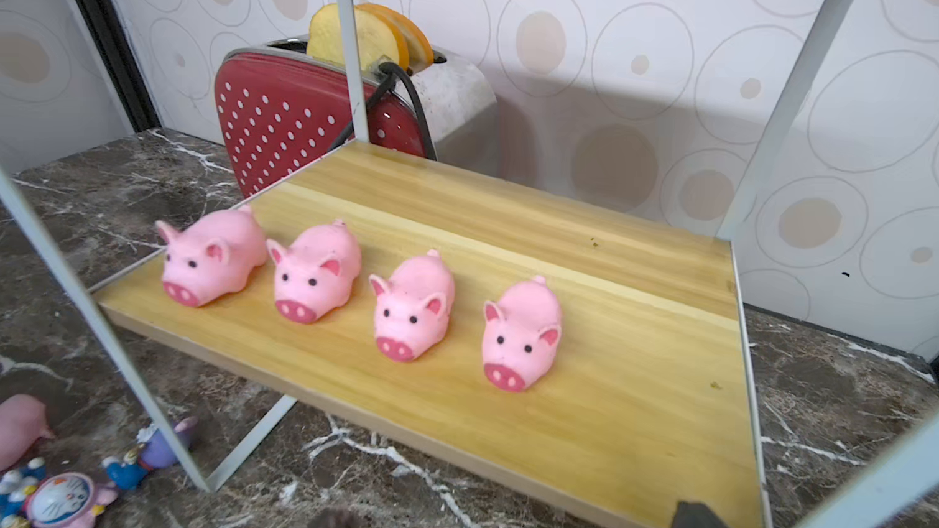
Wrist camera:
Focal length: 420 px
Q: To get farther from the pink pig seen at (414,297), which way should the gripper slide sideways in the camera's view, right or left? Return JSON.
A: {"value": "right"}
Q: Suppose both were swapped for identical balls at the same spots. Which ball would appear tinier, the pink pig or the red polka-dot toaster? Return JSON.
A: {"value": "the red polka-dot toaster"}
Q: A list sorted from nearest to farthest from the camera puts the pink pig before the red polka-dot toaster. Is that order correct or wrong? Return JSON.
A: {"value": "correct"}
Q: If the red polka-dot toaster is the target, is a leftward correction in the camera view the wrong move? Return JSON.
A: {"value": "no"}
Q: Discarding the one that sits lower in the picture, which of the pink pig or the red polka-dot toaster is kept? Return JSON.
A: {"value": "the red polka-dot toaster"}
